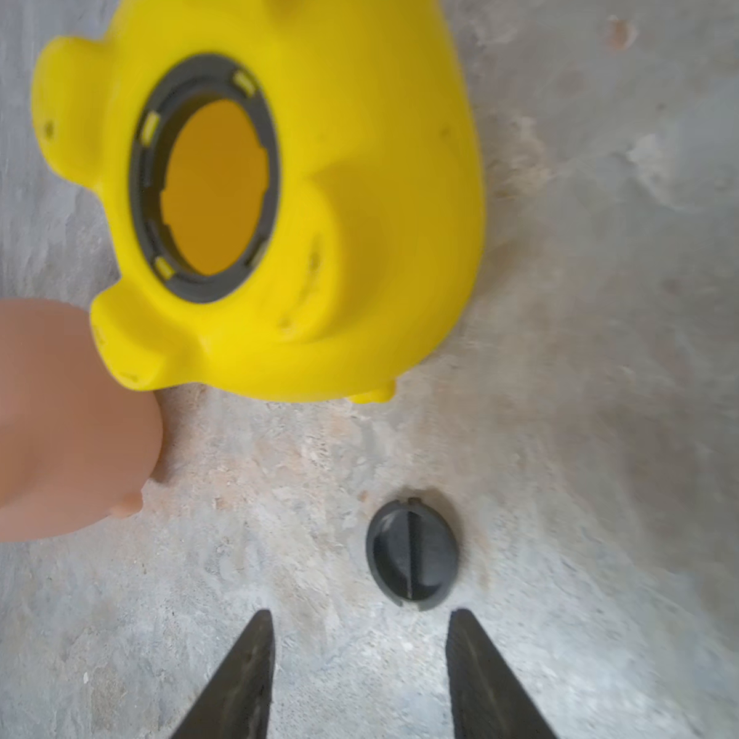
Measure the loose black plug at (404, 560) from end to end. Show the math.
Real size ≈ 3.7 cm
Edge pixels: (379, 586), (445, 520)
Size in the image = √((445 - 379)² + (586 - 520)²) = 93 px
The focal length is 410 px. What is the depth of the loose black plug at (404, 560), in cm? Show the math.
Depth = focal length × real size / size in the image = 410 × 3.7 / 93 = 16.3 cm
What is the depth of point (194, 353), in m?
0.099
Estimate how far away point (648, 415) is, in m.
0.122
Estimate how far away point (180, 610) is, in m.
0.242
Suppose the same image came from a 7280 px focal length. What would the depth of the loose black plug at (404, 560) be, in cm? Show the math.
Depth = focal length × real size / size in the image = 7280 × 3.7 / 93 = 289.6 cm
